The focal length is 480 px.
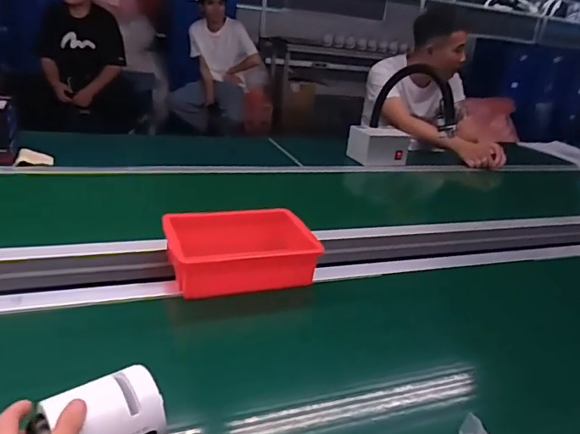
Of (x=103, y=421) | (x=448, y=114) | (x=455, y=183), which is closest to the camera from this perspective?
(x=103, y=421)

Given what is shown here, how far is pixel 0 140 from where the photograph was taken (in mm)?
1166

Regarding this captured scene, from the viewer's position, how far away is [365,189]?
2.02 metres

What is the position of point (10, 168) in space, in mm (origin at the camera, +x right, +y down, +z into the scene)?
(-677, -118, 1164)

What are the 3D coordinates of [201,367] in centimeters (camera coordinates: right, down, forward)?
(-19.2, 32.6, 104.1)

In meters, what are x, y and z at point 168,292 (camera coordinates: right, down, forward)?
(-0.195, 0.120, 0.769)

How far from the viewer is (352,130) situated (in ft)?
5.14

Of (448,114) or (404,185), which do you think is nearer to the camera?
(448,114)

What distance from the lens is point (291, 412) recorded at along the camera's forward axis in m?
0.56

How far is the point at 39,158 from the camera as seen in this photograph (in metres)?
1.21

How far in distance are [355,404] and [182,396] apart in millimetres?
589

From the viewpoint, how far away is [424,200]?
1896 millimetres

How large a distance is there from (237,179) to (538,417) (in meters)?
1.19

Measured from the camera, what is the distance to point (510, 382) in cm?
145.8

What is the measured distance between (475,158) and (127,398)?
137.6 centimetres

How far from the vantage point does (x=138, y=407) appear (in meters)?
0.45

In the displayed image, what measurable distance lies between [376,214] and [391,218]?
63 mm

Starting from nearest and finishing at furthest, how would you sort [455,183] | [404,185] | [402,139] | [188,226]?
[188,226] → [402,139] → [455,183] → [404,185]

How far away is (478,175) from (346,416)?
1.24 meters

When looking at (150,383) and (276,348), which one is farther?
(276,348)

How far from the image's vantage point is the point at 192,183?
1694 millimetres

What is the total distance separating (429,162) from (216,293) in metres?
1.35

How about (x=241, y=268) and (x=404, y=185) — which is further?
(x=404, y=185)
